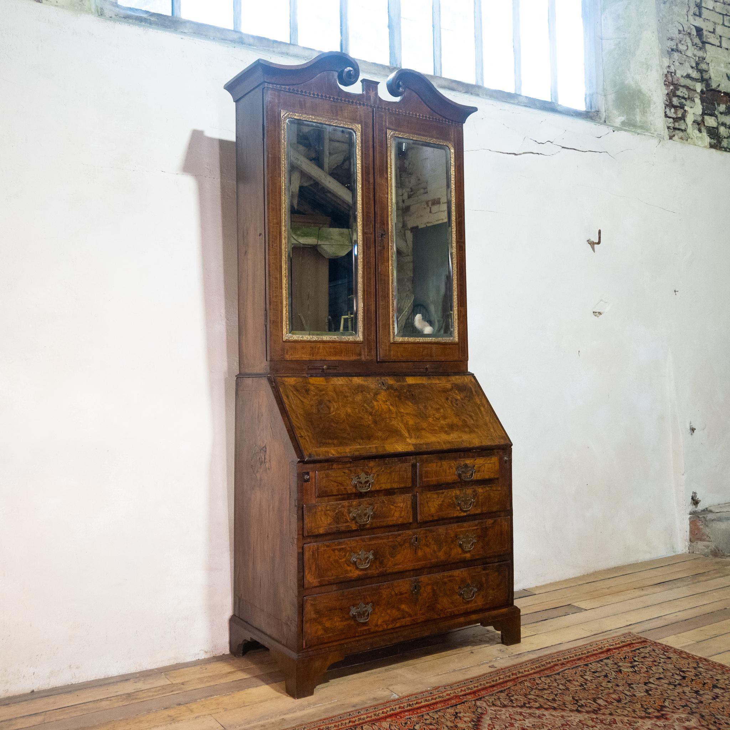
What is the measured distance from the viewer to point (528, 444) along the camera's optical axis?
4.04m

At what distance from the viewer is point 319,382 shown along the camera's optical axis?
2834 millimetres

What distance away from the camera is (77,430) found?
2812 mm

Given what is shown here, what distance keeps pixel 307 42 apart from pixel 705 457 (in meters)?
3.45

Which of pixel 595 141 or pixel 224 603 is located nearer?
pixel 224 603

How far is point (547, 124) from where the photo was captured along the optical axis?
419 cm

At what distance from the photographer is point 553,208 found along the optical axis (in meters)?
4.18

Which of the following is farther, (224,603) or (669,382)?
(669,382)

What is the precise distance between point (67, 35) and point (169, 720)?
8.14 feet

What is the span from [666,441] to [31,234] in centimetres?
373

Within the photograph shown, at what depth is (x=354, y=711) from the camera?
2.49 meters

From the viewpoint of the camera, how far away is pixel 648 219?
4.59 metres

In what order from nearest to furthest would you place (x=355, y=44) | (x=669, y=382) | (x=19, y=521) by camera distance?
(x=19, y=521) < (x=355, y=44) < (x=669, y=382)

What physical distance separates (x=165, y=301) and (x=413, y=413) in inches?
43.0

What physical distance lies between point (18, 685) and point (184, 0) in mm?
2829

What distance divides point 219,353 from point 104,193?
0.77 m

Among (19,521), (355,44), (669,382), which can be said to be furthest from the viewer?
(669,382)

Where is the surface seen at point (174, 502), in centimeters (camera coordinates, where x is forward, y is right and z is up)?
(300, -76, -55)

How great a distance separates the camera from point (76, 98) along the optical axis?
2838mm

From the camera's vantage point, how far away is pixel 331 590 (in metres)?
2.63

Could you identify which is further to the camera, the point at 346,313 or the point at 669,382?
the point at 669,382

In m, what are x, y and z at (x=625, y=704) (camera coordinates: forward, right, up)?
(2.54, 0.88, -1.15)

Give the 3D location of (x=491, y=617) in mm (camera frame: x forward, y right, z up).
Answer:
(3037, 511, -1023)
